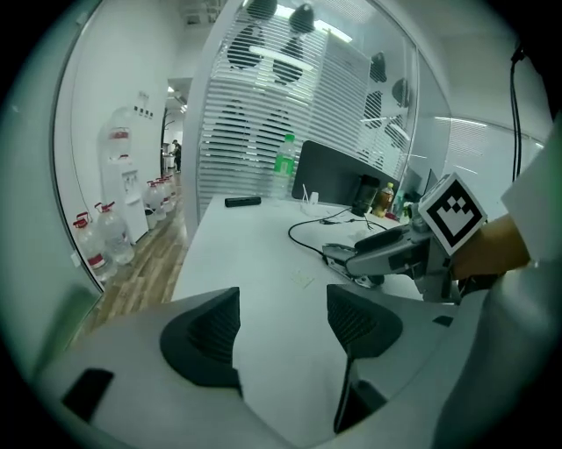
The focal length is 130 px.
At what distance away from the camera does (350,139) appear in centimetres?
54.6

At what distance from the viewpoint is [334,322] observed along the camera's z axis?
2.92 inches

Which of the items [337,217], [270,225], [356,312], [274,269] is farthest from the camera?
[337,217]

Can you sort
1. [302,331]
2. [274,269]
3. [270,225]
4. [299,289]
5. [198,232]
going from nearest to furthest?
[302,331], [299,289], [274,269], [198,232], [270,225]

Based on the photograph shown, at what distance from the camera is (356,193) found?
56.6 centimetres

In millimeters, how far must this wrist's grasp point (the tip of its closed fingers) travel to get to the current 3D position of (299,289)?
66

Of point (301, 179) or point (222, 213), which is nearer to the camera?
point (222, 213)

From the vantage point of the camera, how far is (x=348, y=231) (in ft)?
1.227

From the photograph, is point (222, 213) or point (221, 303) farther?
point (222, 213)

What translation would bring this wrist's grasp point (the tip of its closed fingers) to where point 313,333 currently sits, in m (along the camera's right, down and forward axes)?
(0.026, 0.061, 0.003)

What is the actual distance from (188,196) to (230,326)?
0.485m

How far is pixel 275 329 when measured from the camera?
0.369ft

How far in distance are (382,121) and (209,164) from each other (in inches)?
37.16

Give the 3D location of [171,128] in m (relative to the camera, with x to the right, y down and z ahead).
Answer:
(-2.537, -2.214, 2.133)

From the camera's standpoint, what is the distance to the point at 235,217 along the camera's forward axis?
31.5cm

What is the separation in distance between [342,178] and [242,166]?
1.397 ft

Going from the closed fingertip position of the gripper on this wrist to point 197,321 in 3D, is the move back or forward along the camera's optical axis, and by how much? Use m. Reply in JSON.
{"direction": "back", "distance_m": 0.066}

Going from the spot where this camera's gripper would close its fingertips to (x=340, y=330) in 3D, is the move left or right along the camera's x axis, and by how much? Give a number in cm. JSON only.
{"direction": "right", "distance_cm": 2.9}

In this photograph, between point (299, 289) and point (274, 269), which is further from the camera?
point (274, 269)

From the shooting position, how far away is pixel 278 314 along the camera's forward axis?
12.9 centimetres

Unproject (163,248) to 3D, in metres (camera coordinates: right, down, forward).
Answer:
(-1.134, 0.239, 1.021)

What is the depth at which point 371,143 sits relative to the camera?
0.587 m

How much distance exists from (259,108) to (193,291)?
55.7 cm

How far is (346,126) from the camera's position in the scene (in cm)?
51.1

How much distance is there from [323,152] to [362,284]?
479 mm

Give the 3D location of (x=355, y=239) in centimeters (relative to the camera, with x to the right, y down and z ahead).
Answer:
(20.2, 4.4, 33.6)

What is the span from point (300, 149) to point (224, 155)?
0.293 m
